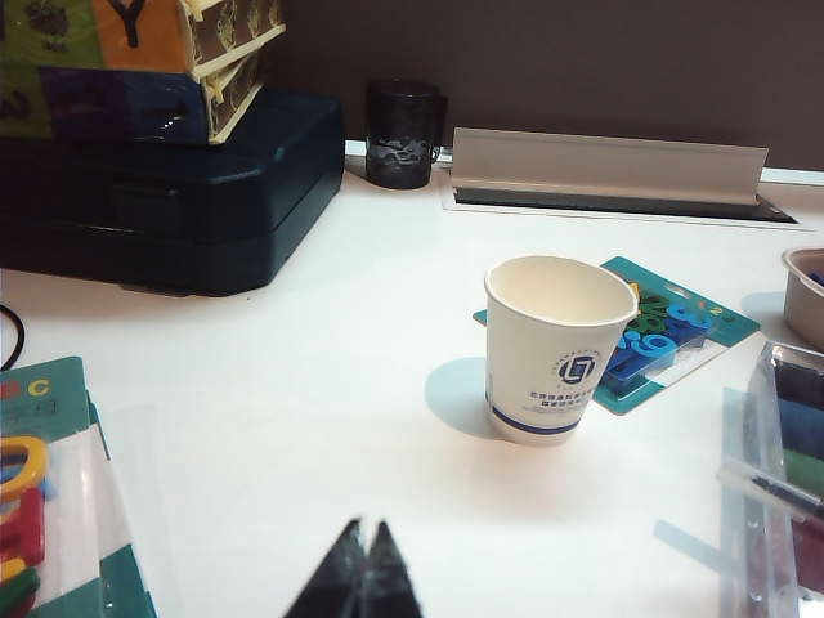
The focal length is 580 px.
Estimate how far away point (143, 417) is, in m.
0.314
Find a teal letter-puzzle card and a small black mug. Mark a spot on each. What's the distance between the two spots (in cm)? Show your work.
Teal letter-puzzle card: at (670, 336), depth ≈ 40.1 cm
Small black mug: at (403, 133), depth ≈ 61.0 cm
Gap across the image ≈ 27.8 cm
Depth gap = 61.0 - 40.1 = 20.9 cm
Distance = √(gap across the image² + depth gap²) = √(27.8² + 20.9²) = 34.8 cm
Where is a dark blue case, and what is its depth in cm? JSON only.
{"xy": [168, 195], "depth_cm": 37.9}
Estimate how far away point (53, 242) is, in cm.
41.1
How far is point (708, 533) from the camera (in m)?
0.276
